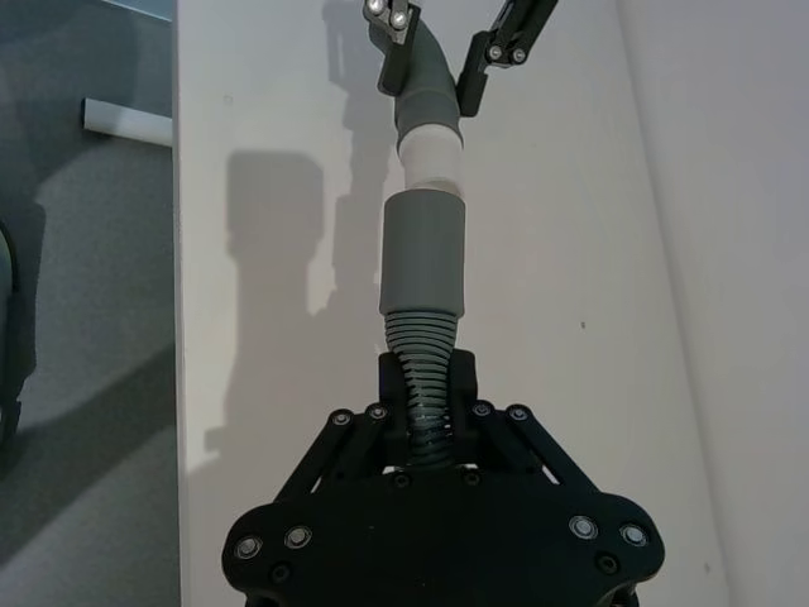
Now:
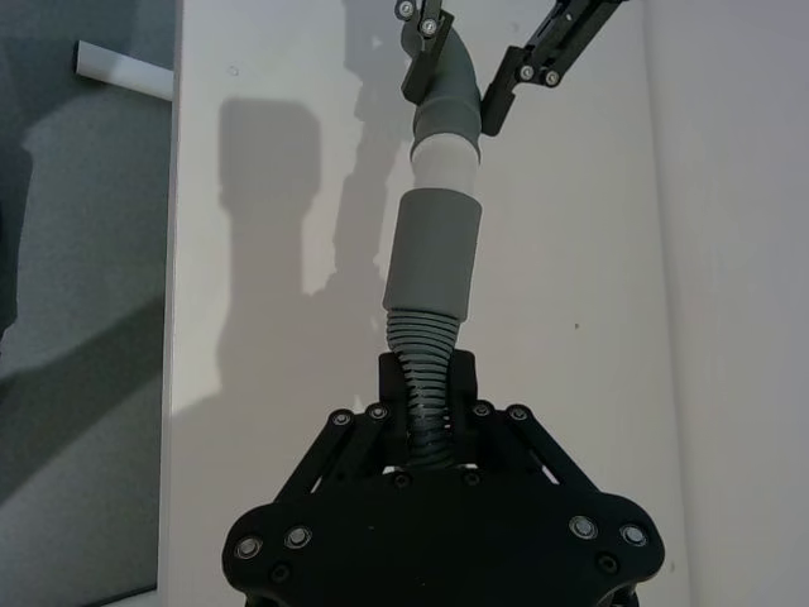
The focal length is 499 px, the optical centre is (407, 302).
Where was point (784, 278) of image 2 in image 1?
[789, 264]
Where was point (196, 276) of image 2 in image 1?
[201, 299]
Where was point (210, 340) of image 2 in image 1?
[217, 360]
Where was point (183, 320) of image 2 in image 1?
[191, 342]
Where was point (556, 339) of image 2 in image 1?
[564, 341]
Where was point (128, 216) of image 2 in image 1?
[138, 261]
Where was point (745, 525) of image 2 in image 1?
[780, 521]
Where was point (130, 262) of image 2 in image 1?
[143, 305]
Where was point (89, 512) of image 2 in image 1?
[113, 558]
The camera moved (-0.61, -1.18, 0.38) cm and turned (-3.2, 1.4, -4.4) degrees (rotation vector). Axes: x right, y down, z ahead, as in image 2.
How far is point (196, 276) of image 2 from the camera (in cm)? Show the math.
In image 1: (201, 299)
Lens distortion: small
Without the rotation = (201, 299) rotated by (3.2, -1.4, 4.4) degrees = (188, 254)
Shift in y = 254 - 276 = -22 px
Pixels from centre = 254 - 302 = -48 px
Depth = (focal length · move down - pixels from centre · move ahead) / shift = (499 · (-1.18) - (-48) · 0.38) / (-22) = (-588.82 - (-18.24)) / (-22) = -570.58 / (-22) = 25.9 cm
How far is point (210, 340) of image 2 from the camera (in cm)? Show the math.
In image 1: (217, 360)
Lens distortion: small
Without the rotation = (217, 360) rotated by (3.2, -1.4, 4.4) degrees = (201, 317)
Shift in y = 317 - 340 = -23 px
Pixels from centre = 317 - 302 = 15 px
Depth = (focal length · move down - pixels from centre · move ahead) / shift = (499 · (-1.18) - 15 · 0.38) / (-23) = (-588.82 - 5.7) / (-23) = -594.52 / (-23) = 25.8 cm
